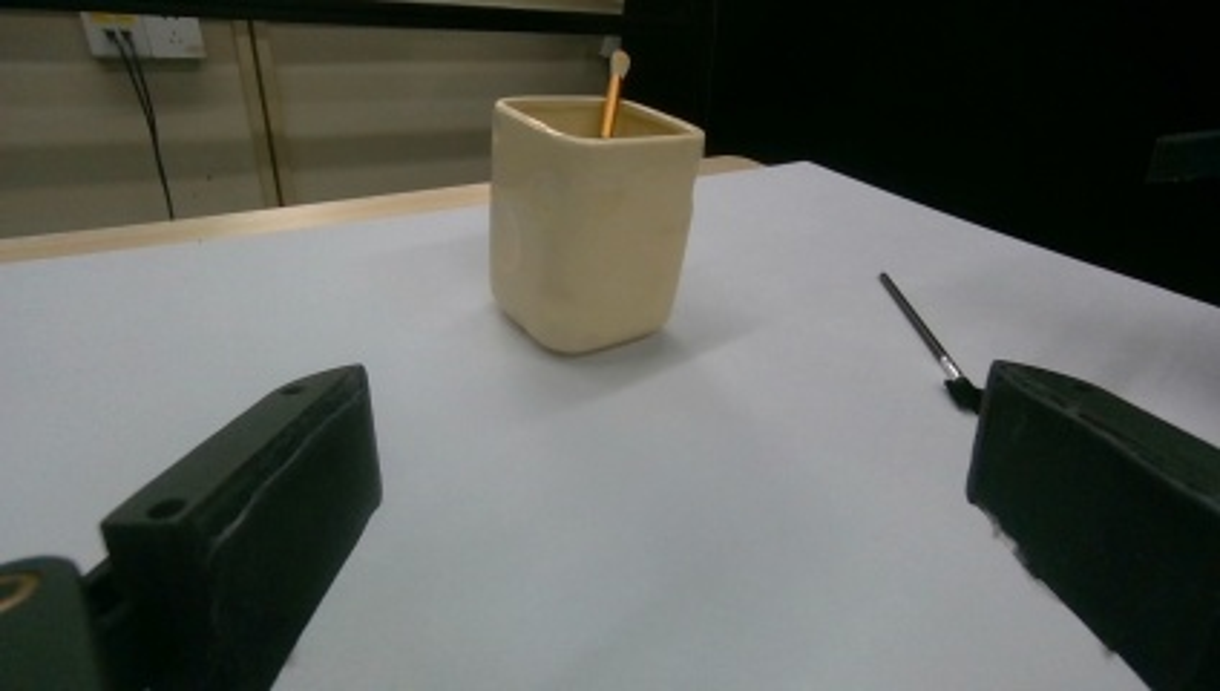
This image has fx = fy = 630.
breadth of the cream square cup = 9.7 cm
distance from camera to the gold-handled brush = 33.0 cm
